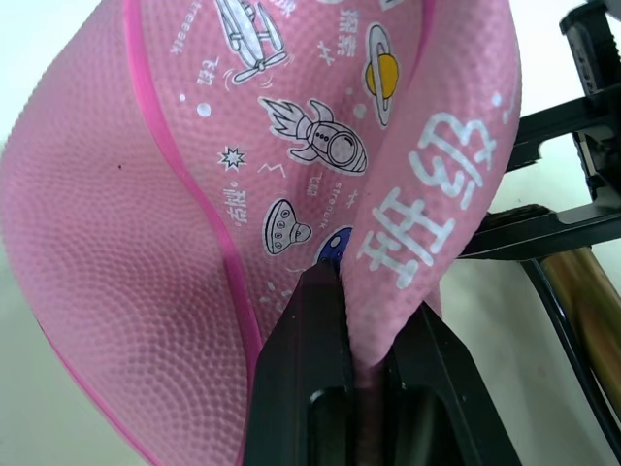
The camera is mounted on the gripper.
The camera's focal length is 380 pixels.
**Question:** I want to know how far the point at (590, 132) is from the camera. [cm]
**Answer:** 13.0

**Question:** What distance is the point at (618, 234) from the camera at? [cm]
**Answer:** 12.0

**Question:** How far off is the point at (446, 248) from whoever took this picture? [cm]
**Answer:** 5.8

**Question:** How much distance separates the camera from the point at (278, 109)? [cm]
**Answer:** 9.8

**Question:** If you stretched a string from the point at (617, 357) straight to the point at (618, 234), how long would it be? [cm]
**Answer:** 10.6

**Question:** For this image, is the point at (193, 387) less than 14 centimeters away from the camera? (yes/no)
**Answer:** yes

